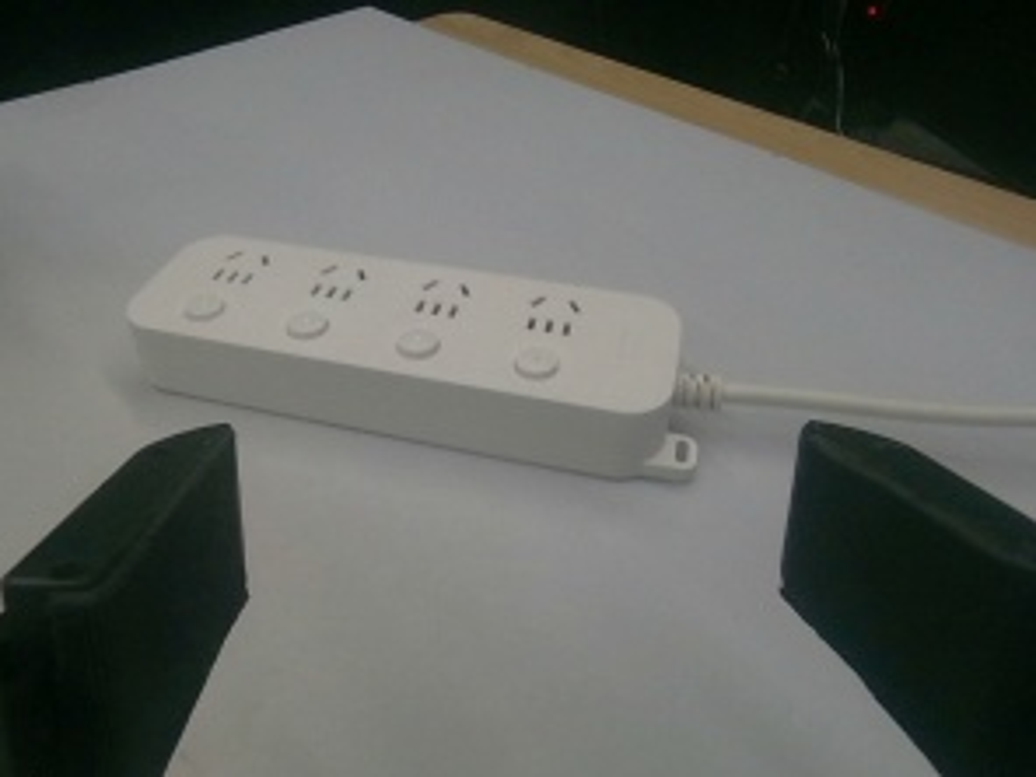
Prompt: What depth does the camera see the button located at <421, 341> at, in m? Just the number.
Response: 0.265

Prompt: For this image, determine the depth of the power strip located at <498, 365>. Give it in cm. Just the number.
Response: 25.7

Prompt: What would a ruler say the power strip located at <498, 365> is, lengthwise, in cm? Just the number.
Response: 19.9

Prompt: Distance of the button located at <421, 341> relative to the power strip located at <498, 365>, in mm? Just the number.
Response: 29

